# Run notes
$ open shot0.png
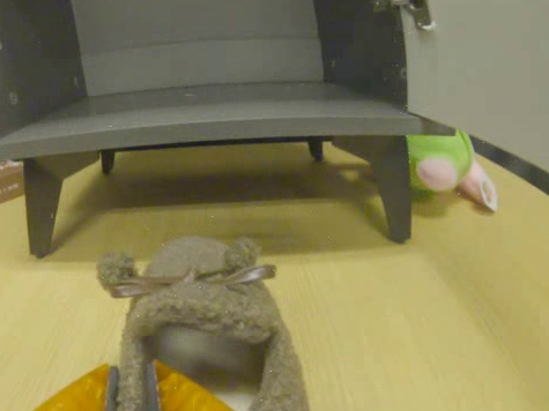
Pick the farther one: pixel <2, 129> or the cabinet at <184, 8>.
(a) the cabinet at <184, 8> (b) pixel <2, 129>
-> a
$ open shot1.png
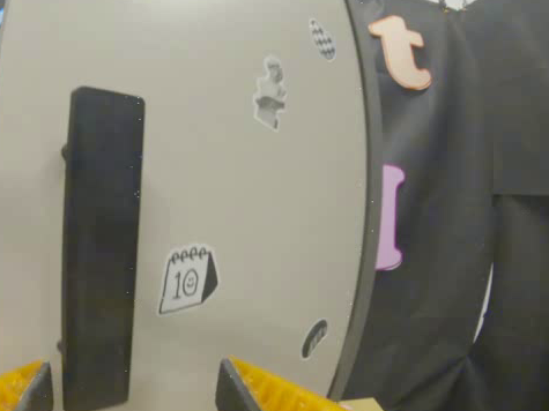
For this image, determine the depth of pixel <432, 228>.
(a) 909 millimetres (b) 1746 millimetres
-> a
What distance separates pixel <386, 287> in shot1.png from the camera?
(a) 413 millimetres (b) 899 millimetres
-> b
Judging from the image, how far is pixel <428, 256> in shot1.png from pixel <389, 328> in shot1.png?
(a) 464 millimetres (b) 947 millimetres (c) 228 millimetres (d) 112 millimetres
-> c
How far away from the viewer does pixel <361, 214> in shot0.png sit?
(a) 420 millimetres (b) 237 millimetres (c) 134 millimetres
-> a
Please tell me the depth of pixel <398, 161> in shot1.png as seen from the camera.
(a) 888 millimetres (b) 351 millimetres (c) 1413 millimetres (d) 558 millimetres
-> a
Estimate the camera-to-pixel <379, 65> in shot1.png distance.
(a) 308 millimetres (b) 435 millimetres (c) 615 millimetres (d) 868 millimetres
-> d
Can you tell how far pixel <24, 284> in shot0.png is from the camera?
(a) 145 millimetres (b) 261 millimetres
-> b
